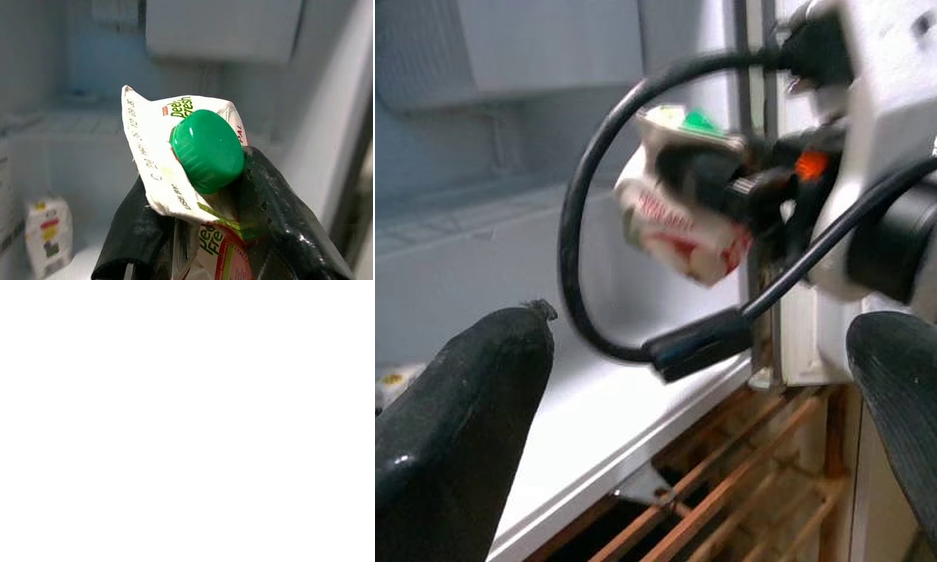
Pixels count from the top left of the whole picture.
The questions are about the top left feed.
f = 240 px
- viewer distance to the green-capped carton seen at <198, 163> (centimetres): 7
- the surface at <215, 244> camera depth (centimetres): 9
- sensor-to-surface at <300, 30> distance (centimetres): 28
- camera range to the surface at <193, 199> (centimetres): 7
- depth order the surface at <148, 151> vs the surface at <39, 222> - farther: surface at <39, 222>
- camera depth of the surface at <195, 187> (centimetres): 8
